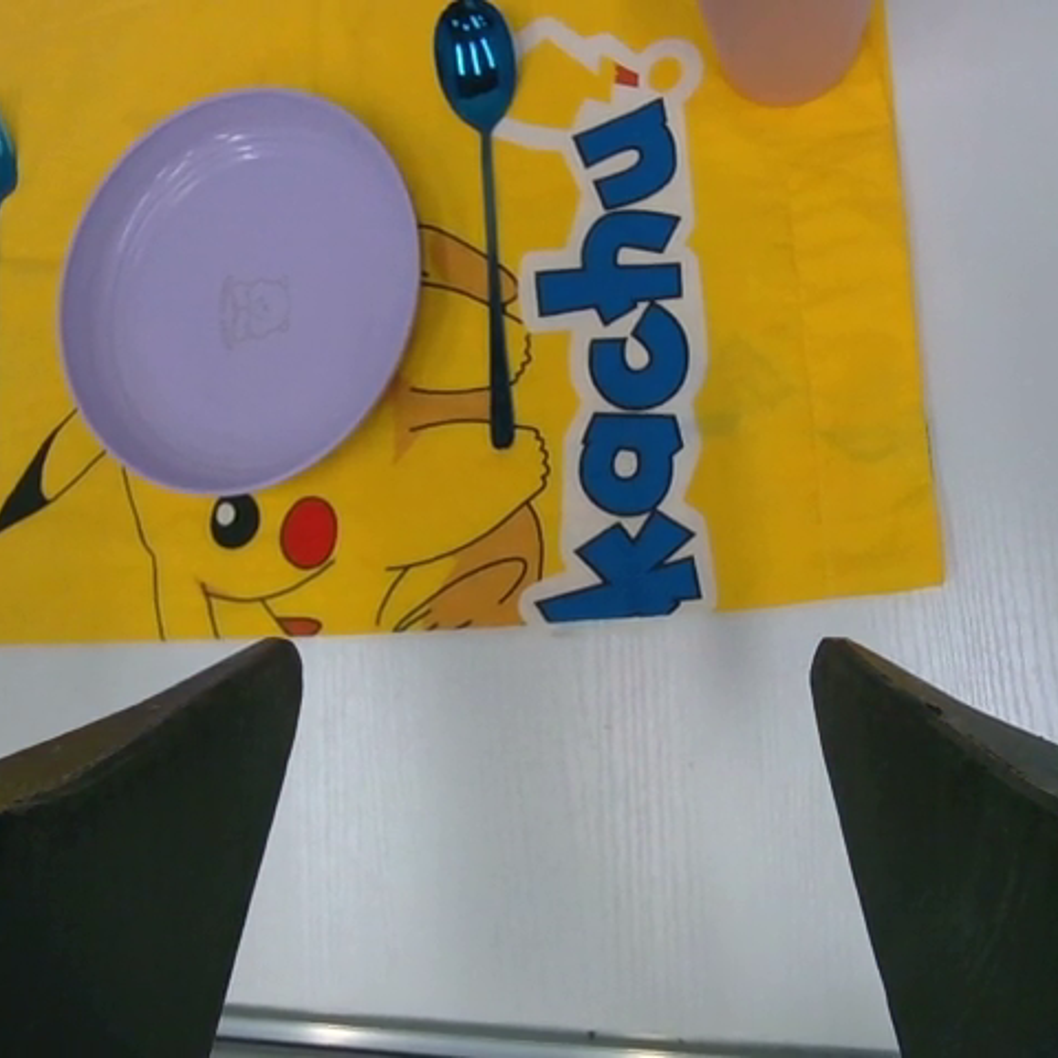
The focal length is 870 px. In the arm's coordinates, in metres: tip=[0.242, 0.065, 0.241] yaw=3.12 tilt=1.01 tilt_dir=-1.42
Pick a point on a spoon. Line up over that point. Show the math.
Spoon: at (474, 54)
Spot straight below the gripper: (698, 645)
Error right in the picture ≈ -0.094 m
Error up in the picture ≈ 0.266 m
Picture right, in the arm's axes = (cos(yaw), sin(yaw)) = (cos(3.12), sin(3.12)) = (-1.000, 0.022)
Picture up, in the arm's axes = (-sin(yaw), cos(yaw)) = (-0.022, -1.000)
Move = error right · picture right + error up · picture up = -0.094 · (-1.000, 0.022) + 0.266 · (-0.022, -1.000) = (0.088, -0.268) m
Goal = tip + move = (0.242, 0.065) + (0.088, -0.268) = (0.330, -0.203) m
Length of the move = √(0.088² + (-0.268)²) = 0.282 m
Lined up already (within 0.02 m)? 0.282 ≥ 0.02, so no
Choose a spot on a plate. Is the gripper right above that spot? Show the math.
Plate: at (239, 285)
Spot straight below the gripper: (698, 645)
Error right in the picture ≈ -0.227 m
Error up in the picture ≈ 0.178 m
Picture right, in the arm's axes = (cos(yaw), sin(yaw)) = (cos(3.12), sin(3.12)) = (-1.000, 0.022)
Picture up, in the arm's axes = (-sin(yaw), cos(yaw)) = (-0.022, -1.000)
Move = error right · picture right + error up · picture up = -0.227 · (-1.000, 0.022) + 0.178 · (-0.022, -1.000) = (0.223, -0.183) m
Goal = tip + move = (0.242, 0.065) + (0.223, -0.183) = (0.465, -0.118) m
Length of the move = √(0.223² + (-0.183)²) = 0.288 m
Lined up (within 0.02 m)? 0.288 ≥ 0.02, so no
